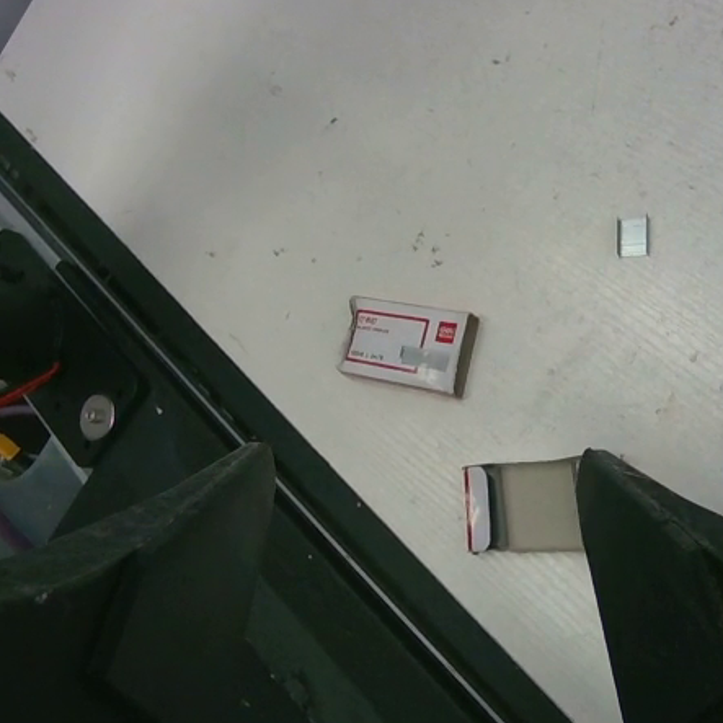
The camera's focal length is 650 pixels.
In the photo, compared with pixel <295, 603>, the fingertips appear higher.
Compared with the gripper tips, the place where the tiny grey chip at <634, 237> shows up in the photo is higher.
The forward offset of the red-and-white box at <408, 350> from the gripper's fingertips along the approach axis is 12.7 cm.
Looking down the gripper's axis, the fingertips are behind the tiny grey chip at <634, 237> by 14.8 cm.
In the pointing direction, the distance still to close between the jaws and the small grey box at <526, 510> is 5.6 cm.
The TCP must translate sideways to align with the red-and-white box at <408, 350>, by 1.1 cm to the left.
